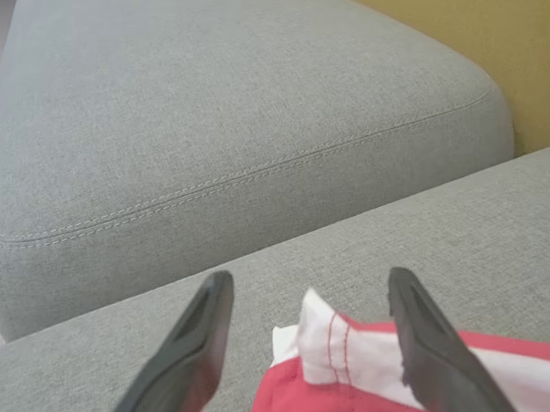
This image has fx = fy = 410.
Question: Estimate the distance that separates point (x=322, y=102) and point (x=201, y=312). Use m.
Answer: 0.334 m

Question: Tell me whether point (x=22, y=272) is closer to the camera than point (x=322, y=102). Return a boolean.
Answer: True

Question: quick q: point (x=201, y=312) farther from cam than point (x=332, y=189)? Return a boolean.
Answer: False

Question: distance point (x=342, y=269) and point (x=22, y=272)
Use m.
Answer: 0.255 m

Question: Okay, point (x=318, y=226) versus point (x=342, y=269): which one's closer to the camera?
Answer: Point (x=342, y=269)

